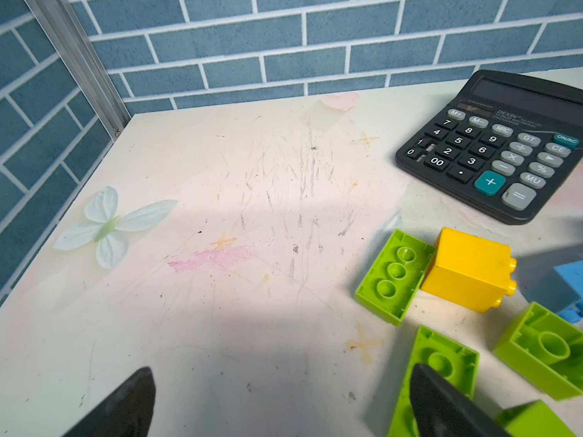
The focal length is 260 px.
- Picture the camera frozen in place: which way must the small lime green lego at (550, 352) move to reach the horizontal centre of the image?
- left
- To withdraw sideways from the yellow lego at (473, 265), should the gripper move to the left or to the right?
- left
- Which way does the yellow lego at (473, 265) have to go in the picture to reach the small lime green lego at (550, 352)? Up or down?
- down
